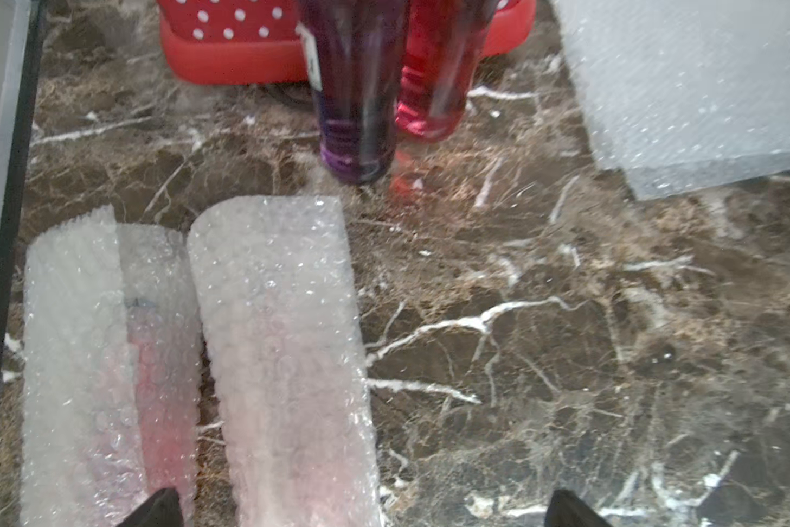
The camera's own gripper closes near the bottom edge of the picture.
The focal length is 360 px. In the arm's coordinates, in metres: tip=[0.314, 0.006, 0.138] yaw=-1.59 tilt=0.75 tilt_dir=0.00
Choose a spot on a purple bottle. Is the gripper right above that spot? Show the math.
Purple bottle: at (355, 78)
Going straight down, the gripper lands at: (369, 466)
Error right in the picture ≈ -0.004 m
Error up in the picture ≈ 0.173 m
Picture right, in the arm's axes = (cos(yaw), sin(yaw)) = (cos(-1.59), sin(-1.59)) = (-0.019, -1.000)
Picture up, in the arm's axes = (-sin(yaw), cos(yaw)) = (1.000, -0.019)
Move = error right × picture right + error up × picture up = -0.004 × (-0.019, -1.000) + 0.173 × (1.000, -0.019) = (0.173, 0.001) m
New position = tip + move = (0.314, 0.006) + (0.173, 0.001) = (0.487, 0.007) m
Length of the move = √(0.173² + 0.001²) = 0.173 m
Lined up (within 0.02 m)? 0.173 ≥ 0.02, so no
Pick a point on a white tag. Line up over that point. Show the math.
White tag: at (313, 56)
Going straight down, the gripper lands at: (369, 466)
Error right in the picture ≈ -0.024 m
Error up in the picture ≈ 0.177 m
Picture right, in the arm's axes = (cos(yaw), sin(yaw)) = (cos(-1.59), sin(-1.59)) = (-0.019, -1.000)
Picture up, in the arm's axes = (-sin(yaw), cos(yaw)) = (1.000, -0.019)
Move = error right × picture right + error up × picture up = -0.024 × (-0.019, -1.000) + 0.177 × (1.000, -0.019) = (0.177, 0.021) m
New position = tip + move = (0.314, 0.006) + (0.177, 0.021) = (0.491, 0.027) m
Length of the move = √(0.177² + 0.021²) = 0.178 m
Lined up already (within 0.02 m)? 0.178 ≥ 0.02, so no
